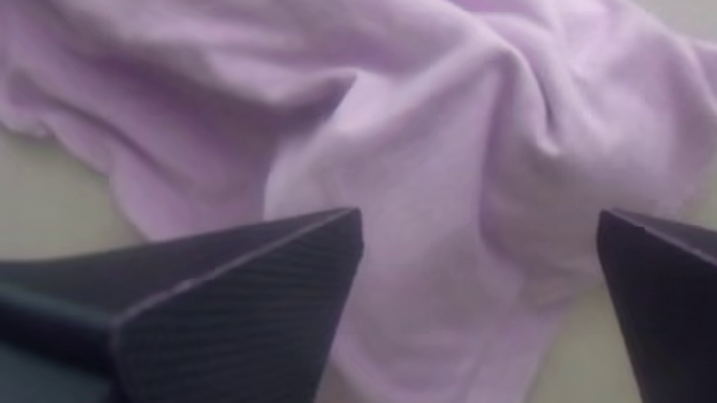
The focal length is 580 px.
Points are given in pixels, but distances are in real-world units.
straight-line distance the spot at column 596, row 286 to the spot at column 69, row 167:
9 inches
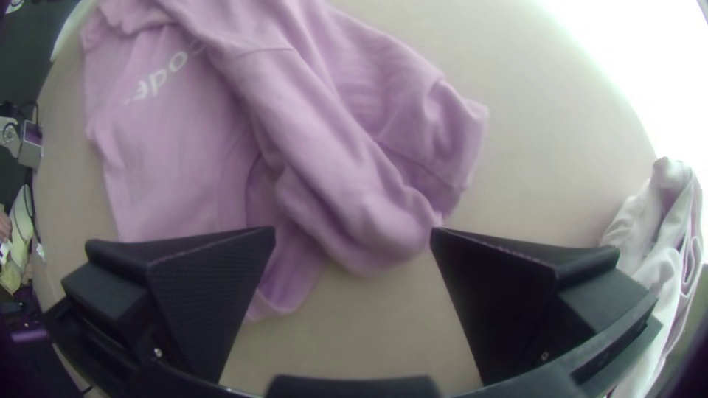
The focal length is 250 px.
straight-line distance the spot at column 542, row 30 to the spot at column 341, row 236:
10 inches
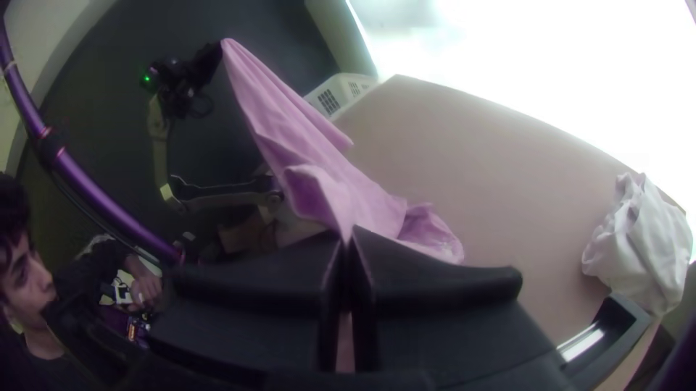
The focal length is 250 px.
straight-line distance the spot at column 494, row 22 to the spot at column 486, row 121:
14 inches
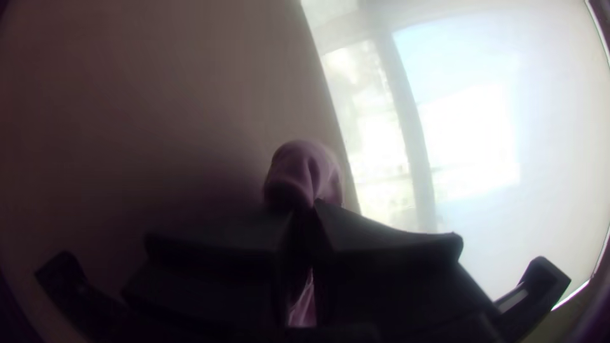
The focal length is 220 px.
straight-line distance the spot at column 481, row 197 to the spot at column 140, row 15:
30 inches
